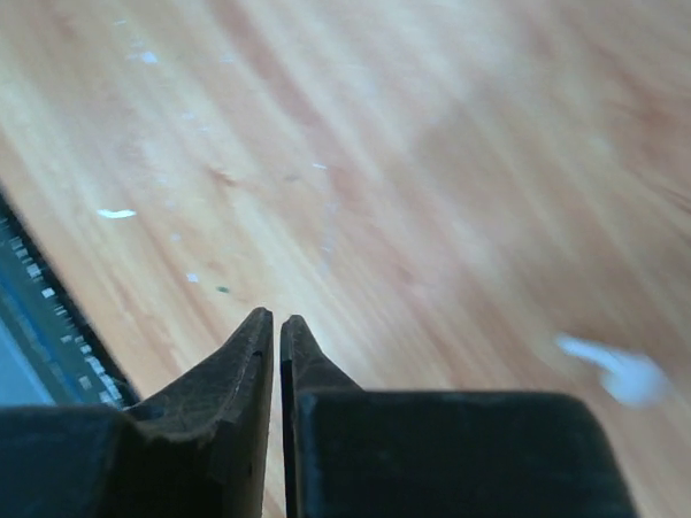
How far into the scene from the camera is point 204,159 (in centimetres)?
25.7

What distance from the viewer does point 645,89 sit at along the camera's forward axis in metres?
0.16

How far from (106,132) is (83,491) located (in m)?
0.30

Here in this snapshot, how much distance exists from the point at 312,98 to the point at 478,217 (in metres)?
0.09

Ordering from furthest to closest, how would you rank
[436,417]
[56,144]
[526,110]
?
[56,144] > [526,110] > [436,417]

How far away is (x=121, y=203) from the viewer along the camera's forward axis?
12.01 inches

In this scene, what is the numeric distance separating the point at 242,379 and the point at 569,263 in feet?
0.46

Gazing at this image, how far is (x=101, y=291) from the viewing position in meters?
0.35

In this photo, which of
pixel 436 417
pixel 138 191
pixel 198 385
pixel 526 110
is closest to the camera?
pixel 436 417

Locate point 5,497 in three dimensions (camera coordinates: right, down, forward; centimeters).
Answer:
(-2.1, 1.5, 2.8)

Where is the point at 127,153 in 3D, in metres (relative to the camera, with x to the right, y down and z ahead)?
(-0.132, -0.064, 0.286)

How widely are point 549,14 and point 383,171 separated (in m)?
0.08

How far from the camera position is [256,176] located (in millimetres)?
244

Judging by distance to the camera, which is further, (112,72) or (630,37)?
(112,72)

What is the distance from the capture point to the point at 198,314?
30.4 cm

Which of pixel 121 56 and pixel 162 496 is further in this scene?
pixel 121 56

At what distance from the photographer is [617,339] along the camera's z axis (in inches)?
7.43

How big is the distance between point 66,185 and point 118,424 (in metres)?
0.35

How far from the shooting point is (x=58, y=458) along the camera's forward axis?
0.03 meters

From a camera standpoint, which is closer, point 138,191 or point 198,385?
point 198,385

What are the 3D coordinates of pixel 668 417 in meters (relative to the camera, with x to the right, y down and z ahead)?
(0.116, 0.058, 0.189)

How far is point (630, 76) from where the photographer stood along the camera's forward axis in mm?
160

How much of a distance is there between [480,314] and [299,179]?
10.0 centimetres
